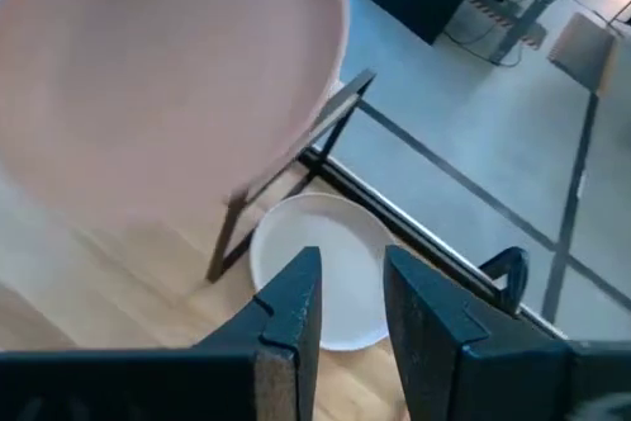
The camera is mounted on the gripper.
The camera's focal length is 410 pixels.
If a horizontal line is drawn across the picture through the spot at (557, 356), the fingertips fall above it.
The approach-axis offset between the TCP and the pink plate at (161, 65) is 6.0 inches.
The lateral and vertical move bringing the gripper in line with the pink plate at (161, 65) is 4.0 inches left and 1.6 inches up.
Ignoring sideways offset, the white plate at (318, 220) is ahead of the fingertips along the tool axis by 14.5 inches.
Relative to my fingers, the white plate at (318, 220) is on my left.
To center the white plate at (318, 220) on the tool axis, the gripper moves 0.4 inches left and 6.0 inches down.
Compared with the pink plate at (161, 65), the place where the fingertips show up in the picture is lower.
